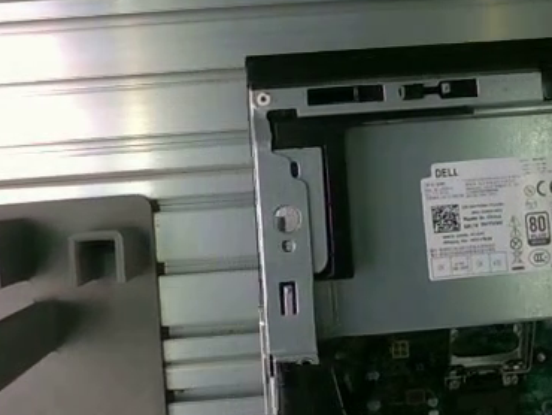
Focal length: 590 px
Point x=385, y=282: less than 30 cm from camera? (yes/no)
Yes.
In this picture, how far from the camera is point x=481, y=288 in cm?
Roughly 21.9 cm.
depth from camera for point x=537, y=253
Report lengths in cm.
Roughly 21.9 cm.
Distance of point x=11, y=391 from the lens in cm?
Roughly 36.7 cm.
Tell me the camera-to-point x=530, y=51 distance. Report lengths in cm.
Roughly 20.6 cm.
